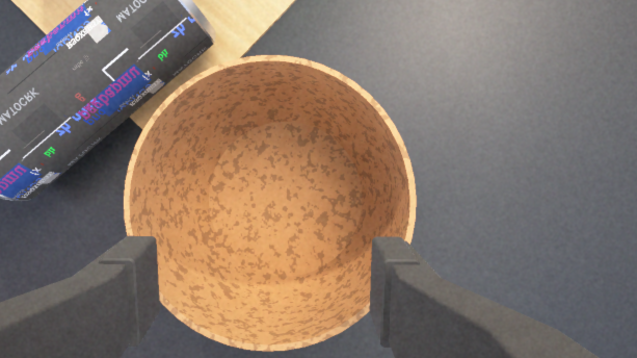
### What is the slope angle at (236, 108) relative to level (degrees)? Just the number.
75

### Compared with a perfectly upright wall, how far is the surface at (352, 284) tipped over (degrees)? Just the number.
10

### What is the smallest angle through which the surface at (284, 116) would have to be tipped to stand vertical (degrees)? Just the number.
27

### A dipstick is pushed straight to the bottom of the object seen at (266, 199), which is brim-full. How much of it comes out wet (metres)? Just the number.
0.067

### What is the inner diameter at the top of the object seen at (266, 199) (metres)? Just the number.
0.109

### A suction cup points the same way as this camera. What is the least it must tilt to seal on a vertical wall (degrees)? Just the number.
88

